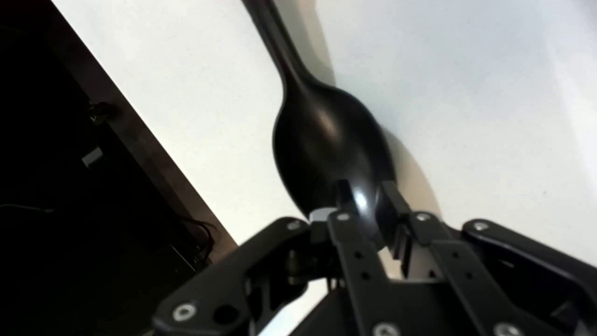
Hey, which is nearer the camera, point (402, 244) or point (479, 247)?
point (479, 247)

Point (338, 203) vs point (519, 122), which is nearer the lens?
point (338, 203)

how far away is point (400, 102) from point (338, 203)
97 millimetres

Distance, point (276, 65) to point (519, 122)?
149 millimetres

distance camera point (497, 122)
207 millimetres

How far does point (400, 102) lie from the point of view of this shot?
210 millimetres

